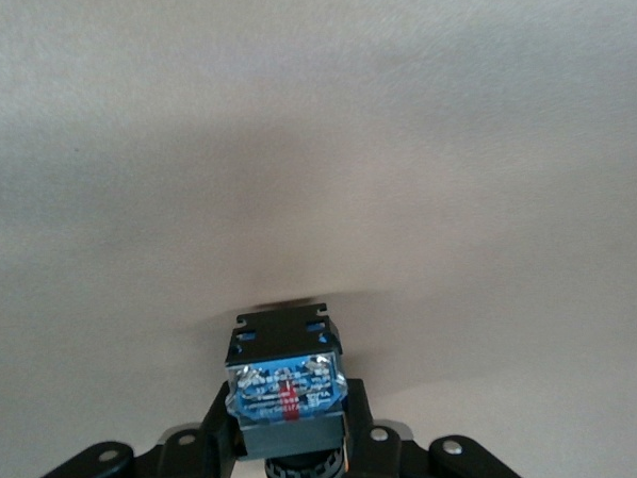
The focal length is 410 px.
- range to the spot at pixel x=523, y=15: 12.5 cm
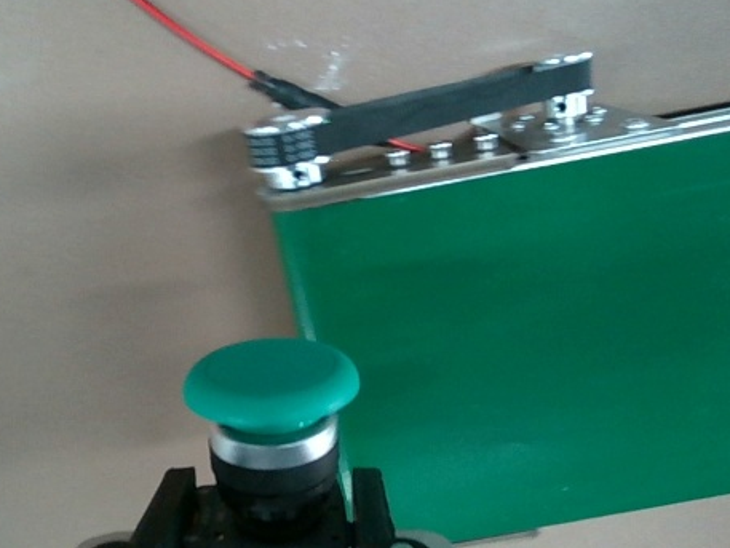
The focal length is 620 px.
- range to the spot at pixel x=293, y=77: 24.4 cm
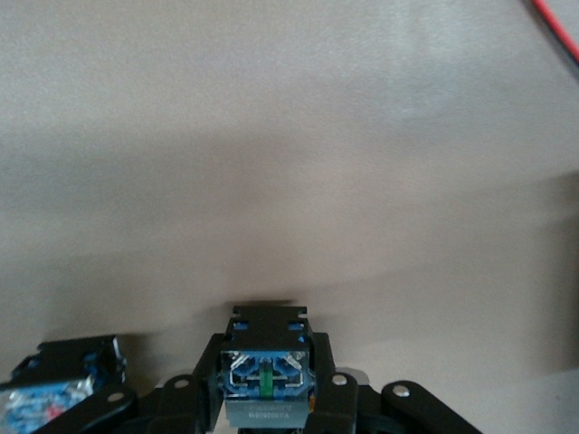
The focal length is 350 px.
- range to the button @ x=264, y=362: 12.9 cm
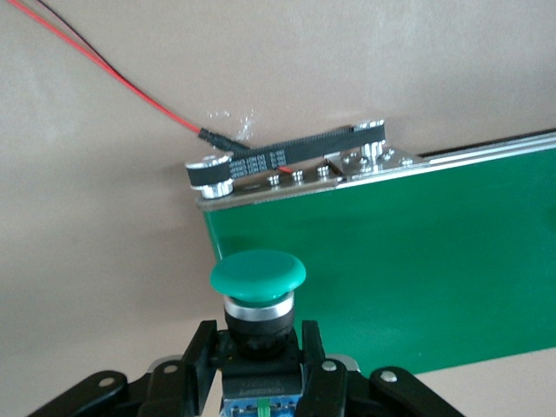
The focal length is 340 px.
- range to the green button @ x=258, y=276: 13.0 cm
